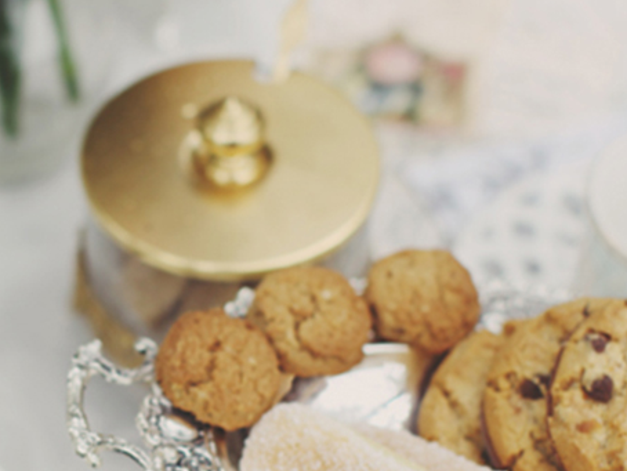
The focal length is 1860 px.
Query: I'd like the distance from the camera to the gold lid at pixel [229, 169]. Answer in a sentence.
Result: The depth of the gold lid at pixel [229, 169] is 62.6 centimeters.
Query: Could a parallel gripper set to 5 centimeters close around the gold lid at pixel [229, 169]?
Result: no
